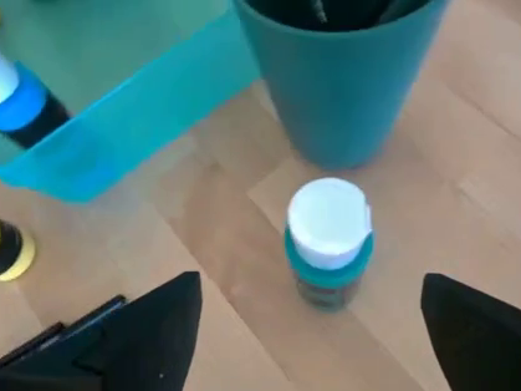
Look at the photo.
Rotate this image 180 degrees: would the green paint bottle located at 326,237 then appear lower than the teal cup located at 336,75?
no
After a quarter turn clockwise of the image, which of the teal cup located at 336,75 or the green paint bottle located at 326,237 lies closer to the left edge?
the green paint bottle
